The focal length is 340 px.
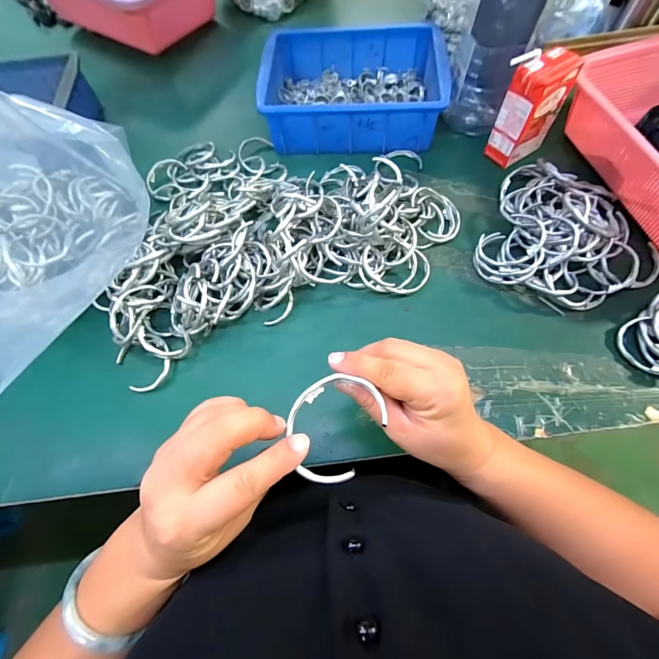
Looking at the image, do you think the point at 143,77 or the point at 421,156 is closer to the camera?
the point at 421,156

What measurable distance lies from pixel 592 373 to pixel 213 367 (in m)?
0.394

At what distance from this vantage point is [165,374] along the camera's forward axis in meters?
0.355

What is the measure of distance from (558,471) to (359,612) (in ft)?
0.603

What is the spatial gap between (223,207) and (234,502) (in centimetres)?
34.9

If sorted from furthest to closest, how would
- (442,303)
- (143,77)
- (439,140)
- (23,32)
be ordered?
(23,32) → (143,77) → (439,140) → (442,303)

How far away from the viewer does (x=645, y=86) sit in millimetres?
460

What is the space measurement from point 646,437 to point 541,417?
0.985 m

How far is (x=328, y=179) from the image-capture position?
17.79 inches

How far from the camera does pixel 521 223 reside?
1.251 ft

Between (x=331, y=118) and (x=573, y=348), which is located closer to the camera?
(x=573, y=348)

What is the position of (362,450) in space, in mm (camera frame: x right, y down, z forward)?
(32, 116, 323)

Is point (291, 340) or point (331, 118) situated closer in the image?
point (291, 340)

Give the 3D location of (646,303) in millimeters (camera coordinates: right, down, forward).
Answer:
(334, -27, 354)

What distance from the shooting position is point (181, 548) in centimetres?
16.3

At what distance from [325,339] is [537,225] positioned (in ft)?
0.862

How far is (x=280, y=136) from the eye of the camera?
0.458 meters

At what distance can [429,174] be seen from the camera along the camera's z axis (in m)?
0.459

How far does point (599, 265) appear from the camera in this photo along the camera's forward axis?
0.367 metres

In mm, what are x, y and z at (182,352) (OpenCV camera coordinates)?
(-155, 24, 356)

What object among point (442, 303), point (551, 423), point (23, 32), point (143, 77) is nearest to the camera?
point (551, 423)

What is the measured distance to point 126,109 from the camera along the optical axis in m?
0.566
